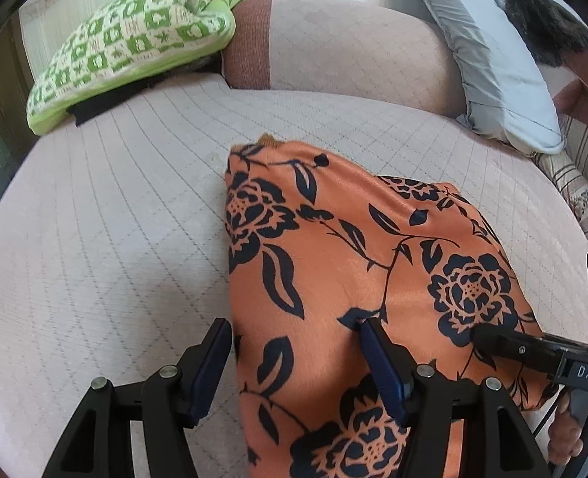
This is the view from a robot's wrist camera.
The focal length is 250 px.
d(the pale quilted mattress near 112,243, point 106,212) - 2.0 inches
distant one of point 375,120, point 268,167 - Point 375,120
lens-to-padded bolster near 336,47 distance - 14.9 inches
